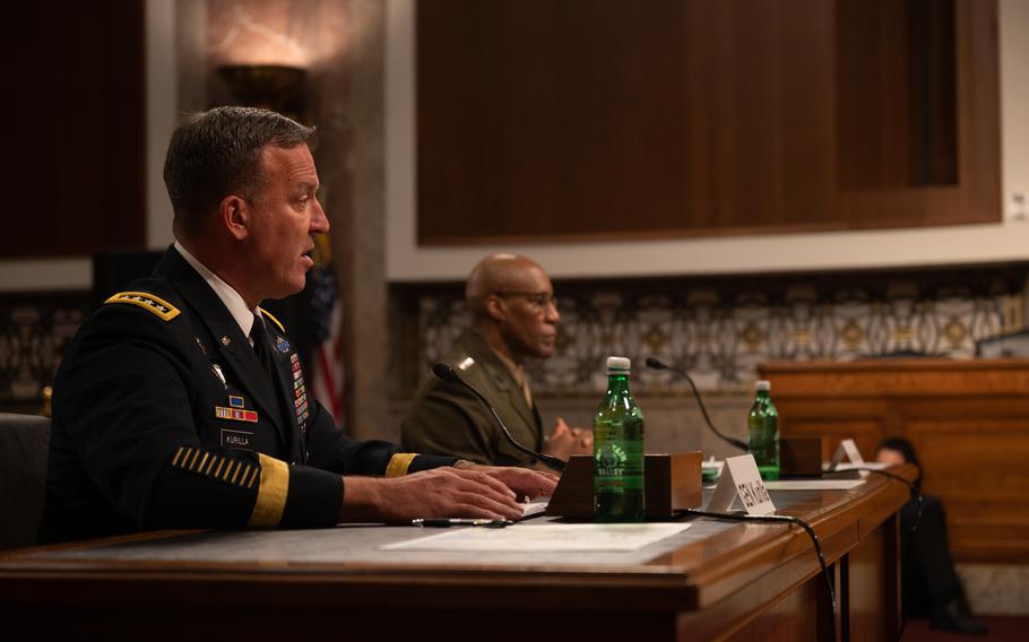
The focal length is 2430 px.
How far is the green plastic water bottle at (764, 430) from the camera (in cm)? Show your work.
Edges: (762, 379), (765, 481)
Physical span ~ 24.1 cm
Span in the image = sqrt((765 - 762)**2 + (481 - 379)**2) = 102 px
Distance from the camera = focal length * physical span / span in the image = 2430 * 24.1 / 102 = 574.1 cm
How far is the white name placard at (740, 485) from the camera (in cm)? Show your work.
Edges: (704, 507), (776, 507)
Physical span ~ 10.5 cm
Span in the image = 776 - 704 = 72 px
Distance from the camera = focal length * physical span / span in the image = 2430 * 10.5 / 72 = 354.4 cm
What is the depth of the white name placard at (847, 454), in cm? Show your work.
Edges: (830, 462), (865, 462)
Physical span ~ 9.2 cm
Span in the image = 865 - 830 = 35 px
Distance from the camera = focal length * physical span / span in the image = 2430 * 9.2 / 35 = 638.7 cm
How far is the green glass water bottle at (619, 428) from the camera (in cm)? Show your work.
Edges: (616, 356), (620, 521)
Physical span ~ 22.8 cm
Span in the image = sqrt((620 - 616)**2 + (521 - 356)**2) = 165 px
Distance from the camera = focal length * physical span / span in the image = 2430 * 22.8 / 165 = 335.8 cm
